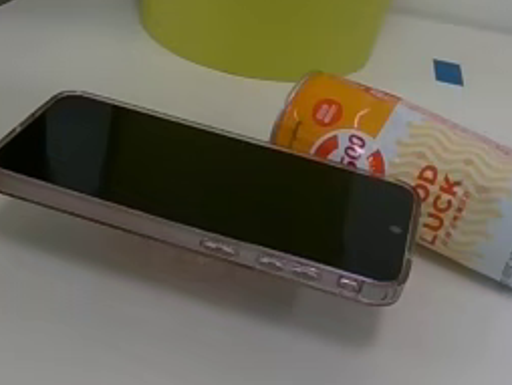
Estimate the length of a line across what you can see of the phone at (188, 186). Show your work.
True span: about 16.1 cm
Edges: (8, 134), (409, 250)
Apparent span = sqrt((409 - 8)^2 + (250 - 134)^2) = 417 px
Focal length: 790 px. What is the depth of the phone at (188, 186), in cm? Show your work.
Distance from the camera = focal length * true span / apparent span = 790 * 16.1 / 417 = 30.5 cm
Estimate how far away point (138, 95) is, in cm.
44.1
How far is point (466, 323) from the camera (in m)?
0.32
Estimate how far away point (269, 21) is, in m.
0.46
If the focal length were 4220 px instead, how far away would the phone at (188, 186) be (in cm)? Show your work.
Distance from the camera = focal length * true span / apparent span = 4220 * 16.1 / 417 = 162.9 cm
